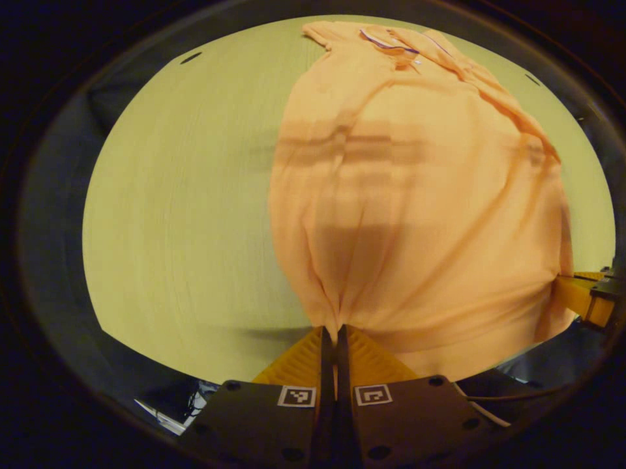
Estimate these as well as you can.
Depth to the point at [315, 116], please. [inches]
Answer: Around 5.2 in.
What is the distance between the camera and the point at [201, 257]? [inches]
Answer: Roughly 5.3 in.
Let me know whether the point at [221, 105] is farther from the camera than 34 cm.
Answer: No.
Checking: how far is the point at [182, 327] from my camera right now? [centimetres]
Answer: Depth: 13.4 cm.
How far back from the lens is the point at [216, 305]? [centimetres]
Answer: About 13.3 cm from the camera.
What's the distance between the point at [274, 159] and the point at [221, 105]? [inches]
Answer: The distance is about 3.9 in.
